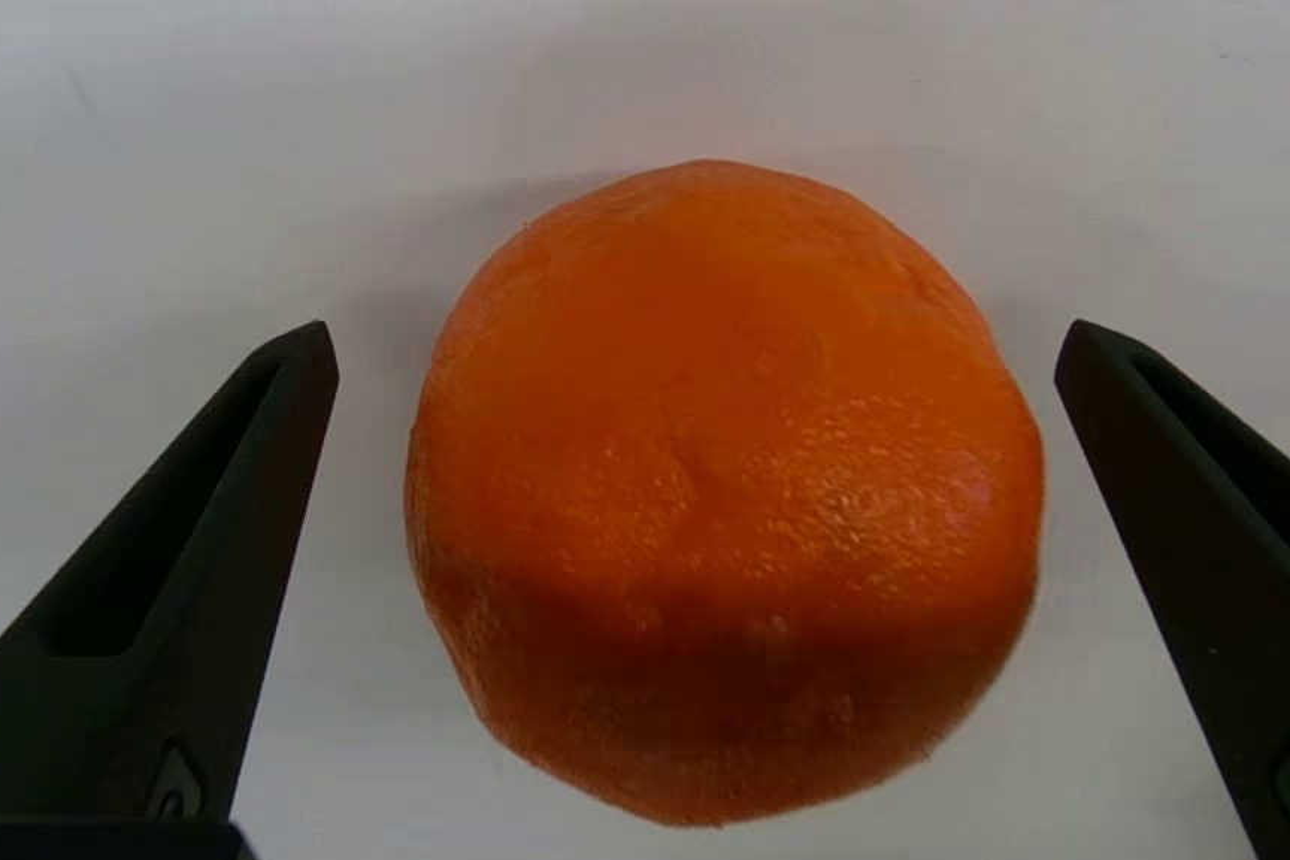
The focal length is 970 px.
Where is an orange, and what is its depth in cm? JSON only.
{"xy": [724, 472], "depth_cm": 8.3}
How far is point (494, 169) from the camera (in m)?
0.14
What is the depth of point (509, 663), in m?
0.09
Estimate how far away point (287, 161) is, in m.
0.14
